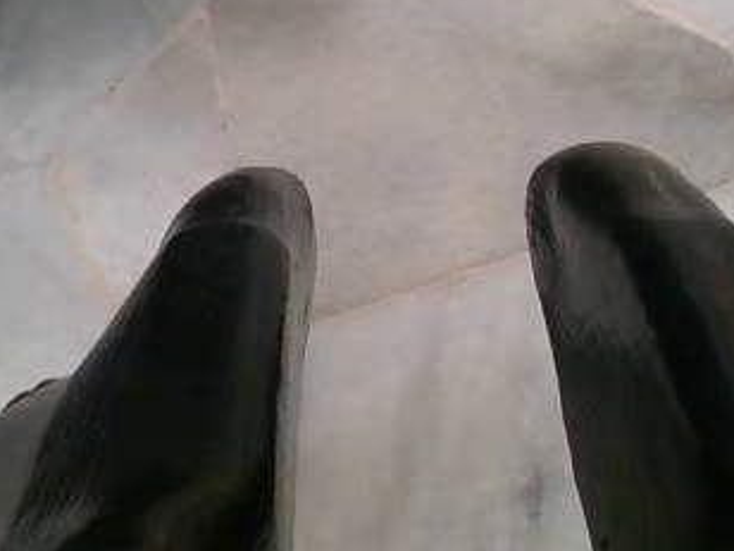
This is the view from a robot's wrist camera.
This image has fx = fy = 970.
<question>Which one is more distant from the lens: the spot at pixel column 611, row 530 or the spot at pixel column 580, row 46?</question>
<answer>The spot at pixel column 580, row 46.</answer>
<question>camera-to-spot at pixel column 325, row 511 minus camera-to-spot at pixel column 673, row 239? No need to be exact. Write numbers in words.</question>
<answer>Fifty-seven centimetres.</answer>
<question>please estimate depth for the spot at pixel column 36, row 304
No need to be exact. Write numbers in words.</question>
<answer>Sixty-three centimetres.</answer>
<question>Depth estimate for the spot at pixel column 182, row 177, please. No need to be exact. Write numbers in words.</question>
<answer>Sixty-three centimetres.</answer>
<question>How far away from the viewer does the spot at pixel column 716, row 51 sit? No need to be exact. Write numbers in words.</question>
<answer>Sixty-four centimetres.</answer>
